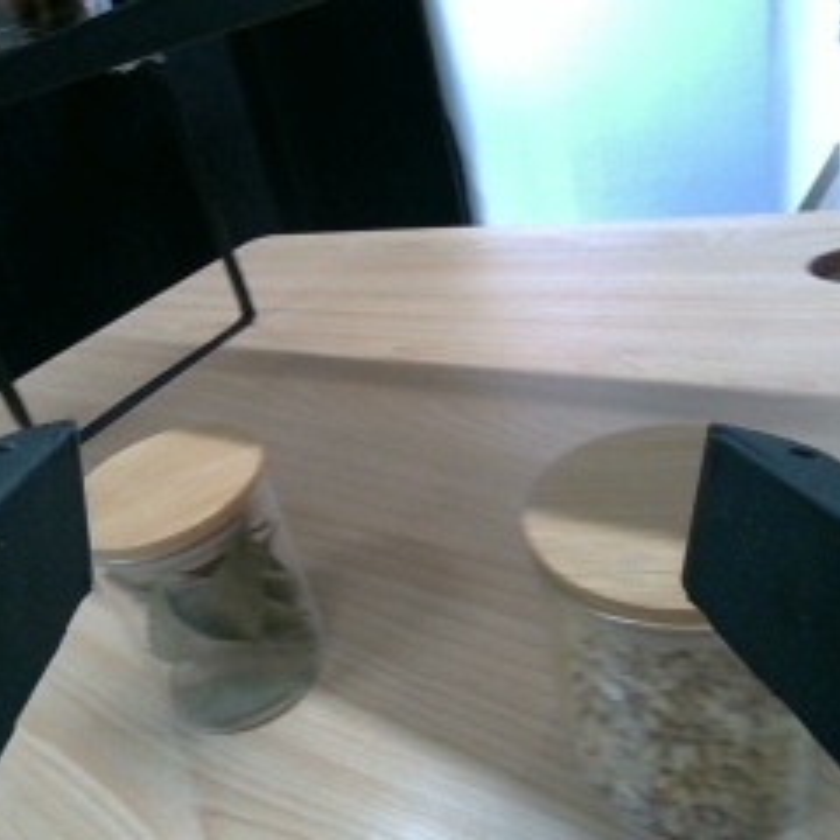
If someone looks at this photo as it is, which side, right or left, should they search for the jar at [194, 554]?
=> left
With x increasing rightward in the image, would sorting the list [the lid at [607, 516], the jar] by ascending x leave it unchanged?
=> no
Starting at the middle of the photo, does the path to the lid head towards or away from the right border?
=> towards
